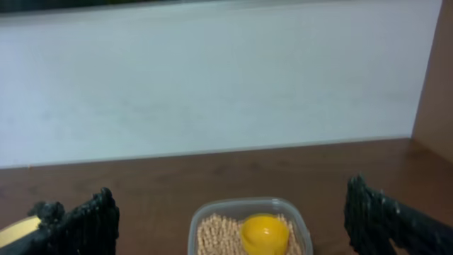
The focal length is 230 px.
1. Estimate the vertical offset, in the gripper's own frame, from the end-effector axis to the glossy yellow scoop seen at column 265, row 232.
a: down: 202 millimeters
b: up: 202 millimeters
a
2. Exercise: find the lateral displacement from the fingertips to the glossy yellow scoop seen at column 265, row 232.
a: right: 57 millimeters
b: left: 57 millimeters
a
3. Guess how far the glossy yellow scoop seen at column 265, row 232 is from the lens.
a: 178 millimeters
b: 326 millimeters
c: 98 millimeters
b
